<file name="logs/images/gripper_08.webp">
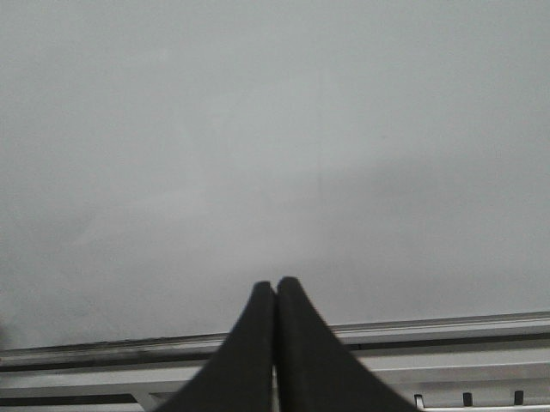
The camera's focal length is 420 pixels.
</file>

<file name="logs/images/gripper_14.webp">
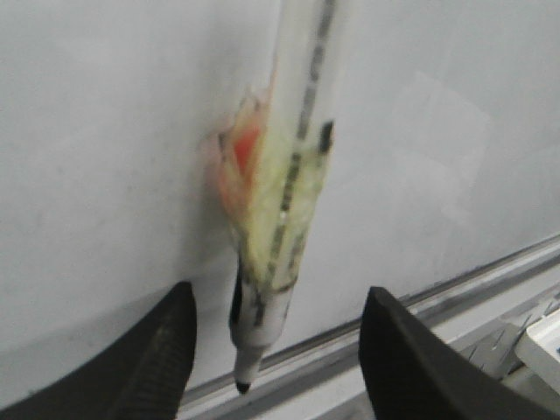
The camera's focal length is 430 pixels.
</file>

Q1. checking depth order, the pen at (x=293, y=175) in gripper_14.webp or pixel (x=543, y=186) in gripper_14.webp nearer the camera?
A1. the pen at (x=293, y=175) in gripper_14.webp

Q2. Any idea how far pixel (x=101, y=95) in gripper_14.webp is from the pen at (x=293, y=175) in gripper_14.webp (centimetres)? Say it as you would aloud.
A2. four centimetres

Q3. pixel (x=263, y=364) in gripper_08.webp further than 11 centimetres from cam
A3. no

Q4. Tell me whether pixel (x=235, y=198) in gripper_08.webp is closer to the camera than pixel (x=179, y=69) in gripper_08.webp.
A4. no

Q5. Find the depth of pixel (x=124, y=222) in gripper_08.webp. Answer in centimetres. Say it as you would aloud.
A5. twenty-nine centimetres

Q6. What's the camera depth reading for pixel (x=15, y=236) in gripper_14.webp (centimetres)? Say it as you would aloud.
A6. nine centimetres

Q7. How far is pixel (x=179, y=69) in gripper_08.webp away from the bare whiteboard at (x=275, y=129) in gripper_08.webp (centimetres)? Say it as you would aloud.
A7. six centimetres

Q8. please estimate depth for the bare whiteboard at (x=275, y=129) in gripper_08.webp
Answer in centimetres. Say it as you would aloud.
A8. twenty-three centimetres

